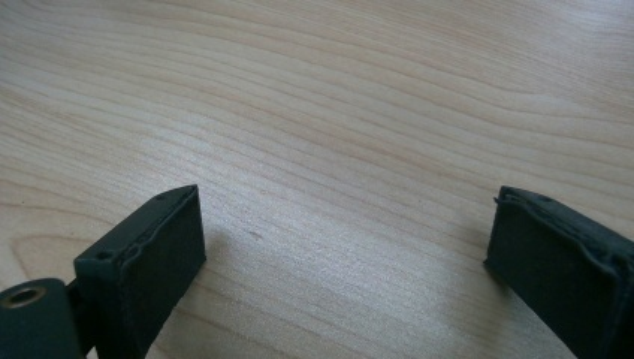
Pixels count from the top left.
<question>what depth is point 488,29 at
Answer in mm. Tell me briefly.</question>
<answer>Point 488,29 appears at a camera distance of 145 mm.</answer>
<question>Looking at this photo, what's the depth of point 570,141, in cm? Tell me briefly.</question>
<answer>The range from the camera to point 570,141 is 12 cm.</answer>
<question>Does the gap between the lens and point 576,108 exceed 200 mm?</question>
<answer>No.</answer>
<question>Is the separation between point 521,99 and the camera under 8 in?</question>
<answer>Yes.</answer>
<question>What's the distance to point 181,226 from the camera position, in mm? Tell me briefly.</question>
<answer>The z-distance from the camera to point 181,226 is 74 mm.</answer>
